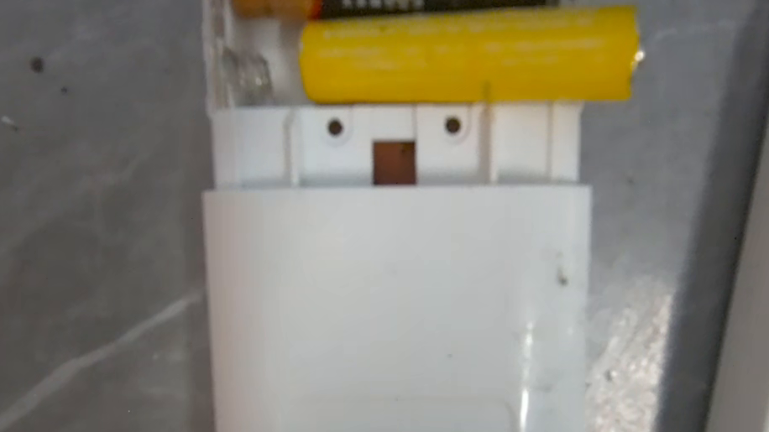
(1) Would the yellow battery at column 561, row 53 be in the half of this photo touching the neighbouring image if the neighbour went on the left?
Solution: No.
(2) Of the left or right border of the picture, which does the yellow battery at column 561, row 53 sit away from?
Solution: Left.
